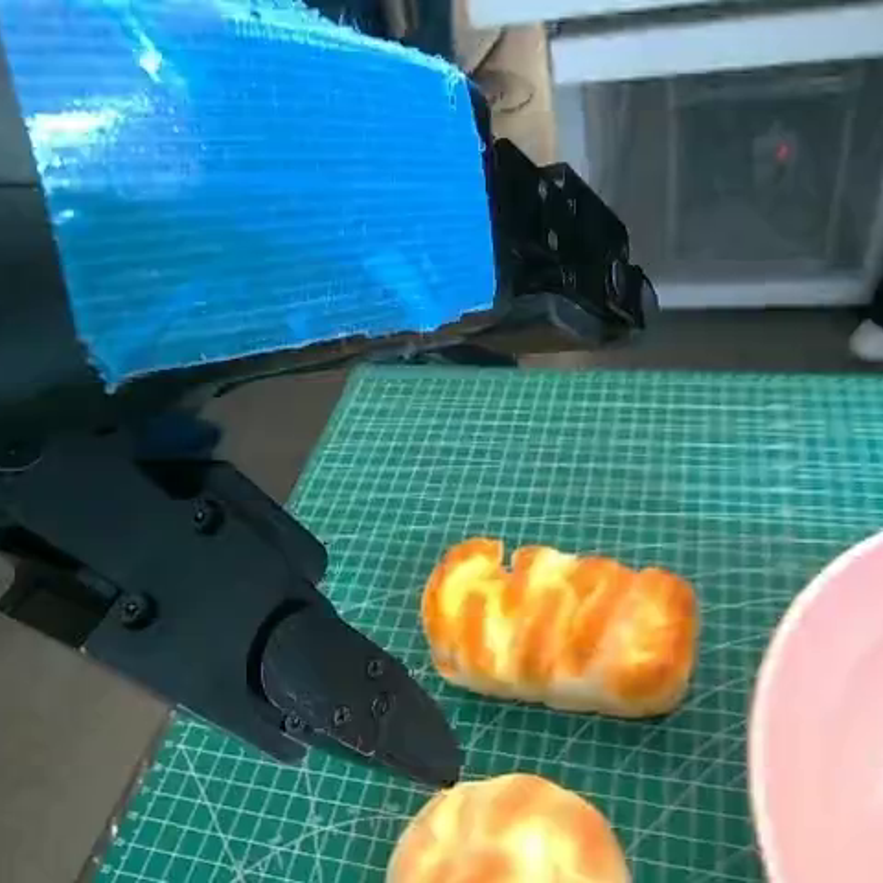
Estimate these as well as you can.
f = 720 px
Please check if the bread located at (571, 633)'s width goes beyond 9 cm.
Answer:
Nope
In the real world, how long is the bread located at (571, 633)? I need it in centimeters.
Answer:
11.0 cm
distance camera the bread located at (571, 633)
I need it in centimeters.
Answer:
27.4 cm
